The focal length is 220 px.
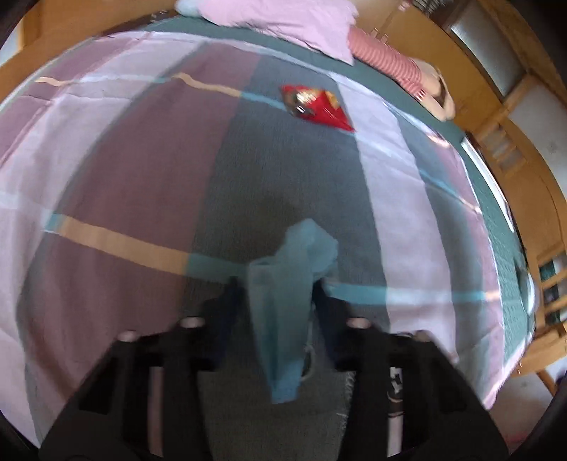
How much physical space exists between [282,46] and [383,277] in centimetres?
53.9

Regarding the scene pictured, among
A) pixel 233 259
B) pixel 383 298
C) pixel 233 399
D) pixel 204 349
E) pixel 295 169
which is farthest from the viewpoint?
pixel 295 169

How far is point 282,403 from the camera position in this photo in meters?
0.10

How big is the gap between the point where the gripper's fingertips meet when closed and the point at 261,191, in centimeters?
7.3

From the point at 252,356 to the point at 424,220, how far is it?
25.3 centimetres

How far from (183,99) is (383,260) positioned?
25.7 centimetres

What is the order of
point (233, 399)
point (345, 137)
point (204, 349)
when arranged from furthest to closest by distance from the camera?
1. point (345, 137)
2. point (233, 399)
3. point (204, 349)

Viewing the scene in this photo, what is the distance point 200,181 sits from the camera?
153 millimetres

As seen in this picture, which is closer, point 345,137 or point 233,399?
point 233,399

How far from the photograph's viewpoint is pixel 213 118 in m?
0.19

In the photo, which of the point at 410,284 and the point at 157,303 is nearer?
the point at 157,303

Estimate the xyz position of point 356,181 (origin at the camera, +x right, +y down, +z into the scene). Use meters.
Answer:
(0.085, -0.049, 0.213)

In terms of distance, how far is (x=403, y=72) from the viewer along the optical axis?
619mm

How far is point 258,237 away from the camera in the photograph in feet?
0.49

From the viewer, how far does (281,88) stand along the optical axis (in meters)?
0.26

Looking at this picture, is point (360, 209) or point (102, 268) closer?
point (102, 268)

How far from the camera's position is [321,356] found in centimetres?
12.3

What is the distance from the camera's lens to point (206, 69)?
0.23 meters

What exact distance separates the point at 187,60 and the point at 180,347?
356mm

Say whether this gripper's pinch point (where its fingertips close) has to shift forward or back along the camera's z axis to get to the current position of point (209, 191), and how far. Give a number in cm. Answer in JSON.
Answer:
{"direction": "forward", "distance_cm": 2.1}

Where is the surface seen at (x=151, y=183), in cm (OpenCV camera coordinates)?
(-9.0, -3.3, 13.9)

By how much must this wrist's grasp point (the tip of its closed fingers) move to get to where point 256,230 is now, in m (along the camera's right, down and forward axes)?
(-0.013, -0.033, 0.020)

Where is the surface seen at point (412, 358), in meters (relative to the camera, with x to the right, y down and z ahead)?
(0.049, 0.046, 0.055)

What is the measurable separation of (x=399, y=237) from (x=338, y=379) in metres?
0.15

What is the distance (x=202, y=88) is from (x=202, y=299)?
0.757ft

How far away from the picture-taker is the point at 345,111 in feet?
0.95

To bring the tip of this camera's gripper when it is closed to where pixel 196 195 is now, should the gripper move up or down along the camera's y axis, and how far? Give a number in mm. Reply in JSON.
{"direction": "up", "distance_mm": 58}
